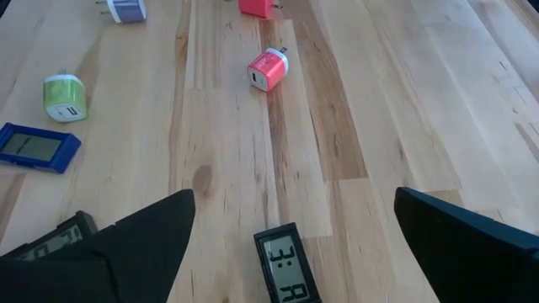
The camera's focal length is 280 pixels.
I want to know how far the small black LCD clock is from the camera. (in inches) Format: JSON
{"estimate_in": 8.1}
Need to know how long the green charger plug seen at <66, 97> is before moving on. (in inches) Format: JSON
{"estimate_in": 1.8}
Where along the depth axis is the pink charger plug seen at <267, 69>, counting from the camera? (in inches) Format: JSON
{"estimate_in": 11.0}
